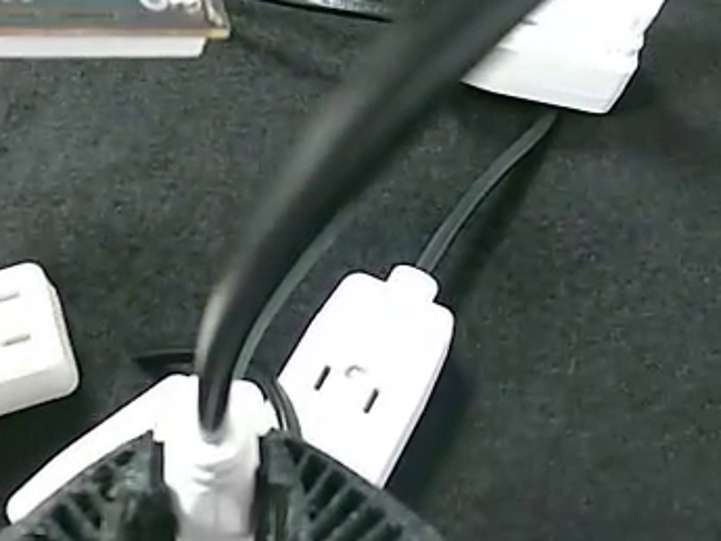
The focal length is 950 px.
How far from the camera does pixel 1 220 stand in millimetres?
254

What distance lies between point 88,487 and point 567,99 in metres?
0.189

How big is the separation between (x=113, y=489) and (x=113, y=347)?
0.125 metres

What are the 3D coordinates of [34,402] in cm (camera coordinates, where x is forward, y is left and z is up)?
(21.7, 7.7, -3.1)

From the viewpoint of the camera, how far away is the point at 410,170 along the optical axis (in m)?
0.260

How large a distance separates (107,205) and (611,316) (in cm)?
13.4

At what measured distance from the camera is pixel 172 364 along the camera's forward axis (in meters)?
0.230

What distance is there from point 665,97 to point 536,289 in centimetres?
7.2

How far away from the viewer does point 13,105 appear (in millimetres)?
276

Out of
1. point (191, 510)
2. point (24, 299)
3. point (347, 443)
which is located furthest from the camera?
point (24, 299)

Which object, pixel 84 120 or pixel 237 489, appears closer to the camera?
pixel 237 489

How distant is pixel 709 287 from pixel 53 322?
15.7 cm

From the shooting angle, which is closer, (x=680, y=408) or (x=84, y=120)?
(x=680, y=408)

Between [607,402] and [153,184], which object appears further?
[153,184]

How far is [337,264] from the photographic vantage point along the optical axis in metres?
0.244

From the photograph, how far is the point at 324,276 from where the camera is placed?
24.2 centimetres

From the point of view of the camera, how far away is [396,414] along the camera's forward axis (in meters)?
0.201

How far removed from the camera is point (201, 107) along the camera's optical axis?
27.4cm

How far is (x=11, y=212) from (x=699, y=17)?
202 millimetres

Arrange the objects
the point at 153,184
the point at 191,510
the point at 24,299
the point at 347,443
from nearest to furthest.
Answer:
the point at 191,510
the point at 347,443
the point at 24,299
the point at 153,184

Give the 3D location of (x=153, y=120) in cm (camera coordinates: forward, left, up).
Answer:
(27.2, 5.9, 4.3)

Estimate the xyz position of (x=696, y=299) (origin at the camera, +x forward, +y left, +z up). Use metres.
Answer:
(0.237, -0.080, -0.007)

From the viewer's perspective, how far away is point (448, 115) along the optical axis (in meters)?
0.269
